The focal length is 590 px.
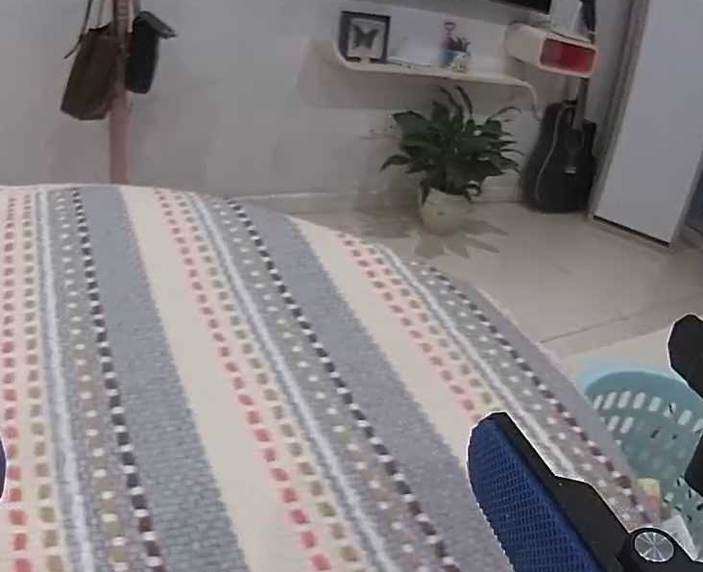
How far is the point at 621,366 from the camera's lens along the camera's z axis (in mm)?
548

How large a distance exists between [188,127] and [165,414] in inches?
66.59

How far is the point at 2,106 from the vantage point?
148.2cm

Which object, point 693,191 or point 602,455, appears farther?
point 693,191

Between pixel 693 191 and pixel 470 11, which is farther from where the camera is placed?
pixel 693 191

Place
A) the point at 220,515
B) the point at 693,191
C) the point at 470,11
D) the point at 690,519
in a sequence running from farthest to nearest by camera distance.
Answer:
1. the point at 693,191
2. the point at 470,11
3. the point at 690,519
4. the point at 220,515

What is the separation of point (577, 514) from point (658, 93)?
2.736 m

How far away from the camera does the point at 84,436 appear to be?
25.8 cm

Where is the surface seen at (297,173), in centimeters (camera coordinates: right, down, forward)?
(-19.0, -40.2, 209.2)

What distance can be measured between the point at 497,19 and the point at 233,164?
120.6cm

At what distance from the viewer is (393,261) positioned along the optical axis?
1.453ft

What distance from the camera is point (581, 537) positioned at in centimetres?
7.8

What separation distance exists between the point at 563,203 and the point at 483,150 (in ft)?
2.790

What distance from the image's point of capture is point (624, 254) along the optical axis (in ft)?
8.035

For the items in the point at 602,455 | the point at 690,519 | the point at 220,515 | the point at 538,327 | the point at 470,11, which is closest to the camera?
the point at 220,515

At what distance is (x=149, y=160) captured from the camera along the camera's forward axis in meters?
1.815

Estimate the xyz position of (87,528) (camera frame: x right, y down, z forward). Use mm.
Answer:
(-108, 106, 219)

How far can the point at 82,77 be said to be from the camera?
1289 millimetres

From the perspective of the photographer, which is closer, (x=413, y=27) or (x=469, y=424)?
(x=469, y=424)

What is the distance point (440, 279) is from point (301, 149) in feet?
5.573

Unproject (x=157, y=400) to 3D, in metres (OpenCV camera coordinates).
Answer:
(-0.098, 0.060, 0.290)

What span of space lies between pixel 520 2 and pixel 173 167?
1478 millimetres

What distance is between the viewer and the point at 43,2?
4.526 feet
